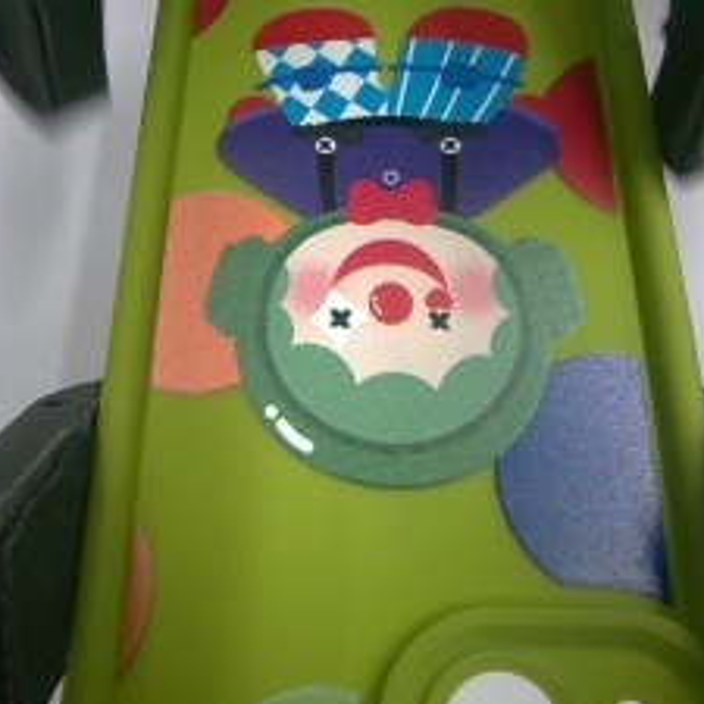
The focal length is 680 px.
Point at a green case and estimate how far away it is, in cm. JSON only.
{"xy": [405, 558], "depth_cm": 6.5}
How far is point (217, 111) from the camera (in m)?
0.084
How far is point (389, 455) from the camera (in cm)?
6.8
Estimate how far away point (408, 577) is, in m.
0.064
